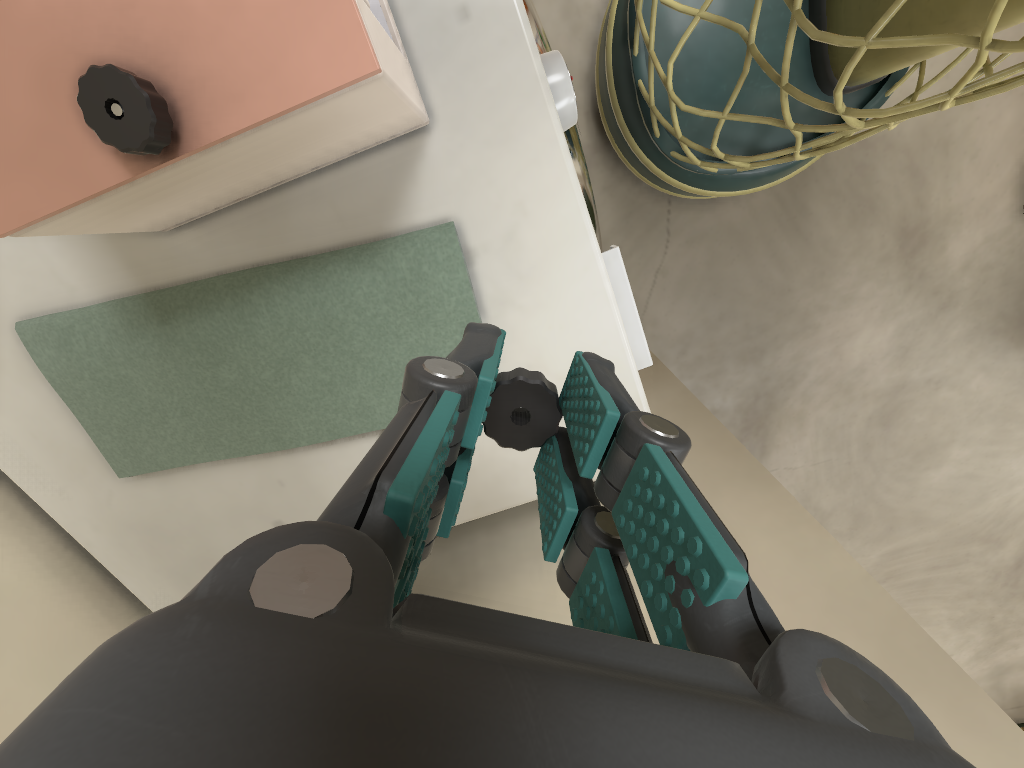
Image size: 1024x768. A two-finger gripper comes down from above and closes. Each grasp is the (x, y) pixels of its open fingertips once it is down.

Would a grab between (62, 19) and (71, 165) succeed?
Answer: No

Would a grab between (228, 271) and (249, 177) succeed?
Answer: No

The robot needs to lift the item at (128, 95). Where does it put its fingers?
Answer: [[132, 38], [147, 185]]

